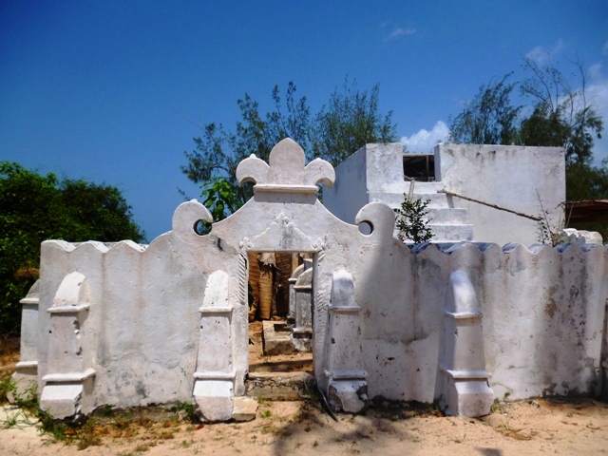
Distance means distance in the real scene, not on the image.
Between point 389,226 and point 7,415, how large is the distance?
4707 mm

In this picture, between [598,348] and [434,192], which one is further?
[434,192]

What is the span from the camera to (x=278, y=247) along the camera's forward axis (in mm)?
4824

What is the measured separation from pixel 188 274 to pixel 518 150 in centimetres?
986

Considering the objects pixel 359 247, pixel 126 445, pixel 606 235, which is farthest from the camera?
pixel 606 235

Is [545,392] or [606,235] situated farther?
[606,235]

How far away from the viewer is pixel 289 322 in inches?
392

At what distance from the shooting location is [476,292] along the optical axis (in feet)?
16.4

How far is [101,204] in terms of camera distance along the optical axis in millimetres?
14289

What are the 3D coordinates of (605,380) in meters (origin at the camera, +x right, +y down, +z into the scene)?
(3.65, 1.85, 5.15)

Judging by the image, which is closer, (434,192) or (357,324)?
(357,324)

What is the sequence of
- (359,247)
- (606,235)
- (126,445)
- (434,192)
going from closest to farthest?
(126,445) < (359,247) < (434,192) < (606,235)

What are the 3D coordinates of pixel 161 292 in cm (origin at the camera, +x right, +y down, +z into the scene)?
(-159, 71, 474)

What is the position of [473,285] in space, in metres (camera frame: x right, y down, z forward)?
(1.99, 0.68, 5.00)

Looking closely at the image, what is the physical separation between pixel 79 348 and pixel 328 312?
105 inches

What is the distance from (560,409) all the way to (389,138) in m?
17.4

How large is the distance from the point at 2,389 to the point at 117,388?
1533 mm

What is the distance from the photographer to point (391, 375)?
4.93 m

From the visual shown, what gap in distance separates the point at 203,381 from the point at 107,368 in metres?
1.15

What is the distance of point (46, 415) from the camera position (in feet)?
14.1

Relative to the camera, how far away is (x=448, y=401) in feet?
15.5

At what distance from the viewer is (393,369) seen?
4.93m

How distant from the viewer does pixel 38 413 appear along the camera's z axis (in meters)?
4.59
